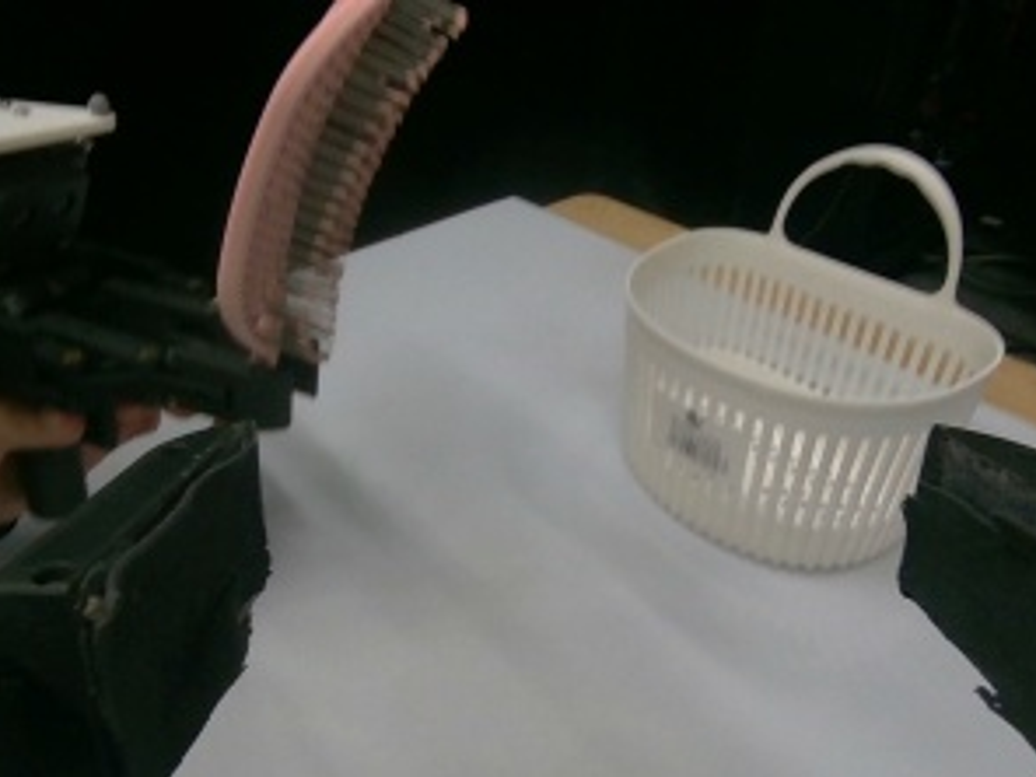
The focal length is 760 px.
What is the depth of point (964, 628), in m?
0.083
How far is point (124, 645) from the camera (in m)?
0.064
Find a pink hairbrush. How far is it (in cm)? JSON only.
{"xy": [362, 64], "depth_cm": 20.7}
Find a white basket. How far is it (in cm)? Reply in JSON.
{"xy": [803, 362], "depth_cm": 39.6}
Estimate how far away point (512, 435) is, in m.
0.427
